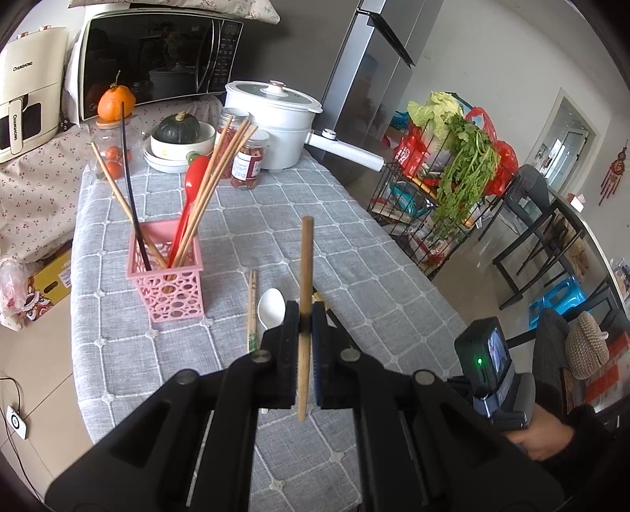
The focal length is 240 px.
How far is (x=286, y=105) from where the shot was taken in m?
0.427

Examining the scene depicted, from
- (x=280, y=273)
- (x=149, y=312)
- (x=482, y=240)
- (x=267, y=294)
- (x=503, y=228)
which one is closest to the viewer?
(x=149, y=312)

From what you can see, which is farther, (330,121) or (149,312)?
(330,121)

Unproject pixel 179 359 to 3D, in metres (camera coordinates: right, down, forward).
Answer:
(-0.140, 0.125, 0.224)

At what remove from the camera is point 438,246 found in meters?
0.566

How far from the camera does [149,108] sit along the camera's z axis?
1.528 ft

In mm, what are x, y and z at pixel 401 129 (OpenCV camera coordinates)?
(1069, -1302, 2280)

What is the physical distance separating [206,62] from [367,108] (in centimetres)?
62.7

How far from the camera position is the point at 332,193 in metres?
0.567

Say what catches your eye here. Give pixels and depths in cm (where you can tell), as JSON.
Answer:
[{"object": "pink basket", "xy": [169, 284], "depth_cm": 20.8}, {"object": "wooden chopstick", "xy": [305, 284]}, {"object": "red spoon", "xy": [189, 197], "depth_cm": 22.3}, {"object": "table", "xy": [354, 244], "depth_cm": 46.2}]

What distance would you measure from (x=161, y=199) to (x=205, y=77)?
40.6 centimetres

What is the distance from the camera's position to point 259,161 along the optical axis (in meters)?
0.445

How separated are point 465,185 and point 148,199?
62.6cm

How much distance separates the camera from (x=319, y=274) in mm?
382

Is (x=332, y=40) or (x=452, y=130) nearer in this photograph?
(x=452, y=130)

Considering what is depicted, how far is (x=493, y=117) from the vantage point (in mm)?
1737

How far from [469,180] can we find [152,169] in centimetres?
66.9

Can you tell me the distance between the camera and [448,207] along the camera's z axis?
0.439 meters
